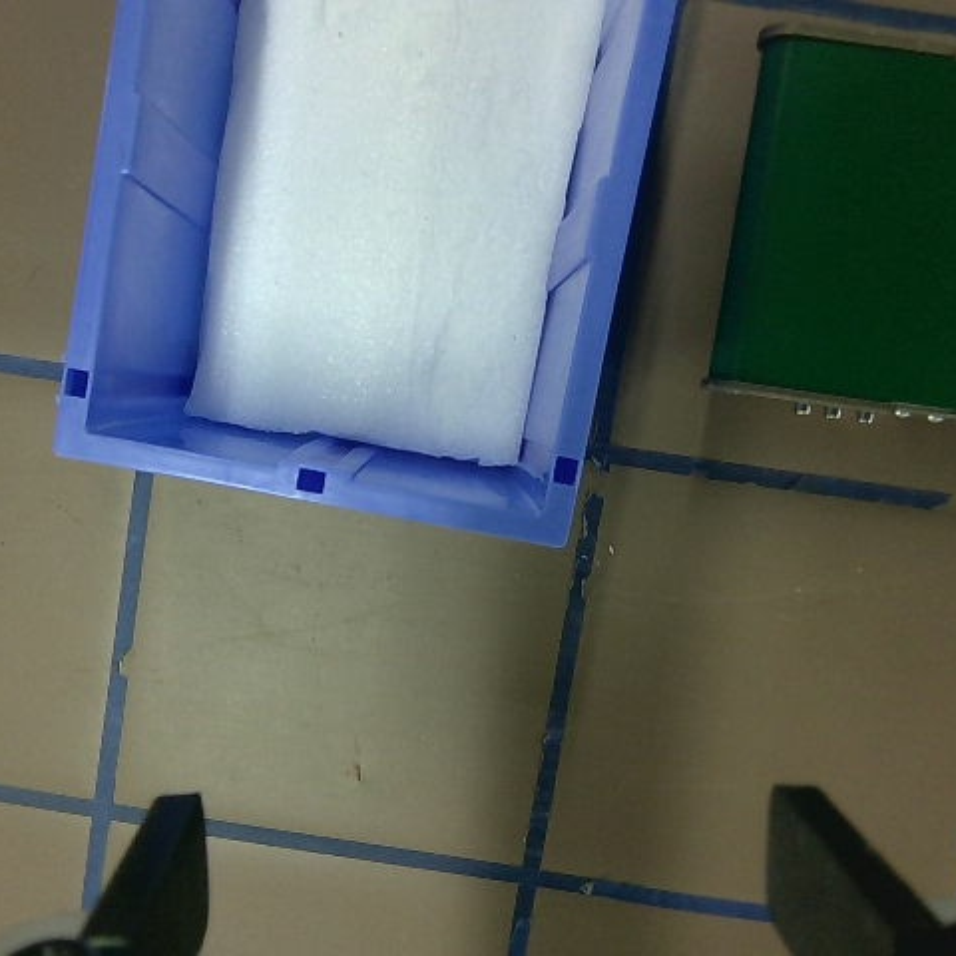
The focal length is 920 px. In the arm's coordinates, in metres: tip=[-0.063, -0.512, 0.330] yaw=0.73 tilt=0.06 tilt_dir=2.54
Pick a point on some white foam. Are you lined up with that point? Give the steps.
White foam: pixel (399, 130)
Where the gripper would land: (446, 557)
Error right in the picture ≈ -0.018 m
Error up in the picture ≈ 0.212 m
Picture right, in the arm's axes = (cos(yaw), sin(yaw)) = (cos(0.73), sin(0.73)) = (0.745, 0.667)
Picture up, in the arm's axes = (-sin(yaw), cos(yaw)) = (-0.667, 0.745)
Move = error right * picture right + error up * picture up = -0.018 * (0.745, 0.667) + 0.212 * (-0.667, 0.745) = (-0.155, 0.146) m
Target = tip + move = (-0.063, -0.512) + (-0.155, 0.146) = (-0.218, -0.366) m
Length of the move = sqrt((-0.155)^2 + 0.146^2) = 0.213 m
Lined up (within 0.02 m)? 0.213 >= 0.02, so no
